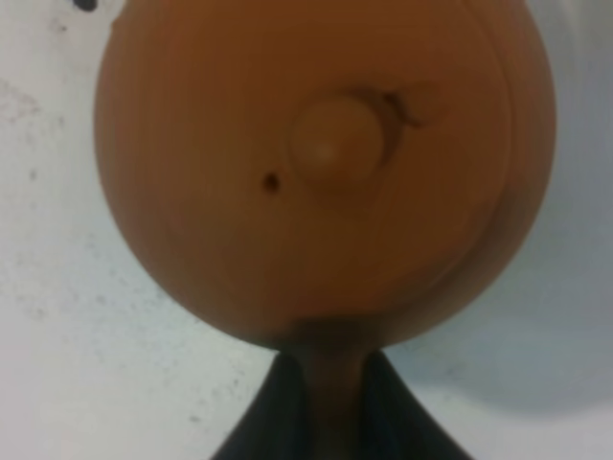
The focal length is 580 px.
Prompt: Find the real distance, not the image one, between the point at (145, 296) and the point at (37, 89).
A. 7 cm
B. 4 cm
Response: A.

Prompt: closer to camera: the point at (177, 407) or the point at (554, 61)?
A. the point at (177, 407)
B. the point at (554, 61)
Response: B.

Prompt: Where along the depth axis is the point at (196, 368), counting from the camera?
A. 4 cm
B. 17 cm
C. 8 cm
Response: B.

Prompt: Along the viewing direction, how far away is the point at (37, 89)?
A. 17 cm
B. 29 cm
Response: A.

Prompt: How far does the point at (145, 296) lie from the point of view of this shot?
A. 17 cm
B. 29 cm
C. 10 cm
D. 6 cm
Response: A.

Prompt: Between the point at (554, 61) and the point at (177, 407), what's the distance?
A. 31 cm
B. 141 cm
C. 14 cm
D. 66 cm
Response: C.

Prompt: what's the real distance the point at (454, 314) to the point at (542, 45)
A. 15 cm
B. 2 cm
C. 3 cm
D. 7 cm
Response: D.

